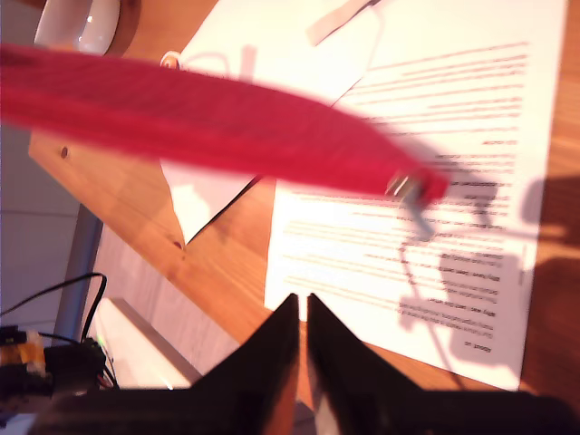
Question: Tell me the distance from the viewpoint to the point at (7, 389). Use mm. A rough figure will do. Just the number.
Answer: 428

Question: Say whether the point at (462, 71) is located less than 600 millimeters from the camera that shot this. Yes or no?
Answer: yes

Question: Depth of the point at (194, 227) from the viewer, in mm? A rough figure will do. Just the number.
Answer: 454

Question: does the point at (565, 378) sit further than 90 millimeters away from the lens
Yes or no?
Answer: yes

